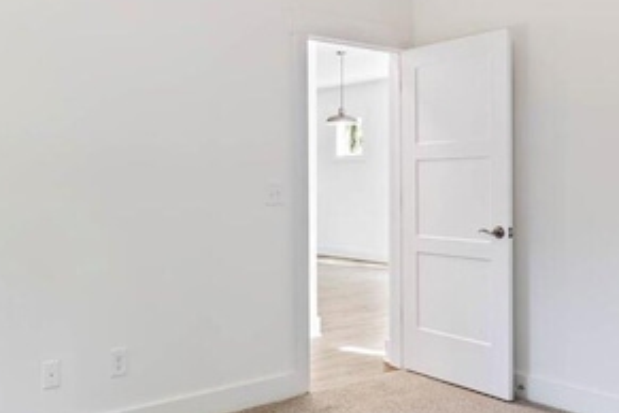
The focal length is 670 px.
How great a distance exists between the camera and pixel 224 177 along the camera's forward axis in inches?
137

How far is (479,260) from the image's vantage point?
3852 millimetres

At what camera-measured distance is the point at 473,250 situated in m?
3.88

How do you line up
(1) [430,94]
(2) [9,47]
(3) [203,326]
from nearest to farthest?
(2) [9,47], (3) [203,326], (1) [430,94]

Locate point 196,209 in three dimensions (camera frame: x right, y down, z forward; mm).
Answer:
(-577, 12, 3375)

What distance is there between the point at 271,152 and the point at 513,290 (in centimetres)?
157

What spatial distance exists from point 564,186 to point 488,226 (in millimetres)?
455

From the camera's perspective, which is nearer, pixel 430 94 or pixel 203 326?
pixel 203 326

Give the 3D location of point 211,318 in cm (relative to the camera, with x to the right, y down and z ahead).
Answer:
(-51, 57, 345)

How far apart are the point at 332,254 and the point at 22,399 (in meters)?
7.96

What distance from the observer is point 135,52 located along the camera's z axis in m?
3.14

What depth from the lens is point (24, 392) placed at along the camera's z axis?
2.86 metres

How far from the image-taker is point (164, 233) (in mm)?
3267

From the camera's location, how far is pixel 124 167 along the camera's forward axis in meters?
3.12

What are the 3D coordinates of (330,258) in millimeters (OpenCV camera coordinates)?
(318, 801, 10512)

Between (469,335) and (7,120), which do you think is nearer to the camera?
(7,120)

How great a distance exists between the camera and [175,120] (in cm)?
328

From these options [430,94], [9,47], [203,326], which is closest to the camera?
[9,47]

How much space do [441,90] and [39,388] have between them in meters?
2.72

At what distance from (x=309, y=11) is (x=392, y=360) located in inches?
89.9

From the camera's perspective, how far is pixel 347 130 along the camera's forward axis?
1046cm

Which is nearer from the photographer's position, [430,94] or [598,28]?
[598,28]

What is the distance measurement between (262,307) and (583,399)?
1.74 metres
